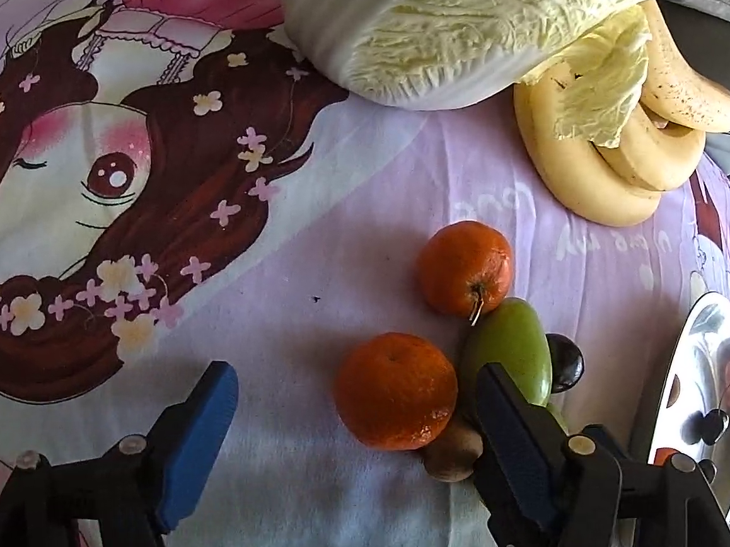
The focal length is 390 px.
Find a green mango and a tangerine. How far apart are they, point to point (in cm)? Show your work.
Green mango: at (510, 338), depth ≈ 13.2 cm
Tangerine: at (394, 386), depth ≈ 11.1 cm
Gap in the image plane ≈ 4.6 cm
Depth gap = 13.2 - 11.1 = 2.1 cm
Straight-line distance = √(gap in the image plane² + depth gap²) = √(4.6² + 2.1²) = 5.1 cm
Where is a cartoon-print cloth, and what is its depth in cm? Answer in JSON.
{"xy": [108, 184], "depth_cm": 12.6}
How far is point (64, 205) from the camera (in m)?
0.119
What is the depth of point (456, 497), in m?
0.137
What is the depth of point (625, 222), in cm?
20.4
